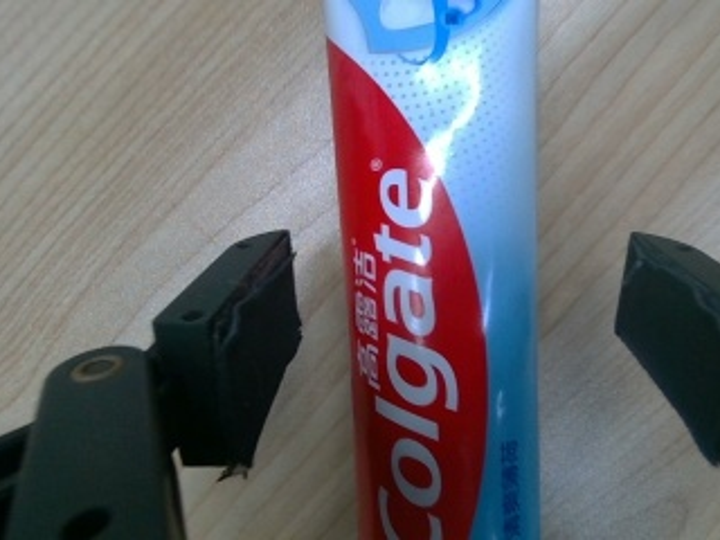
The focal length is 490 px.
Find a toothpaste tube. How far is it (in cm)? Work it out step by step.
Position in the image: (433, 61)
Edges: (348, 270), (535, 269)
Span in the image = √((535 − 348)² + (270 − 269)²) = 187 px
Actual span ≈ 3.4 cm
Depth = focal length × actual span / span in the image = 490 × 3.4 / 187 = 8.9 cm
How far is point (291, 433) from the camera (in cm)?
12.0
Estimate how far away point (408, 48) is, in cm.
8.5
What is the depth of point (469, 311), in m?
0.083
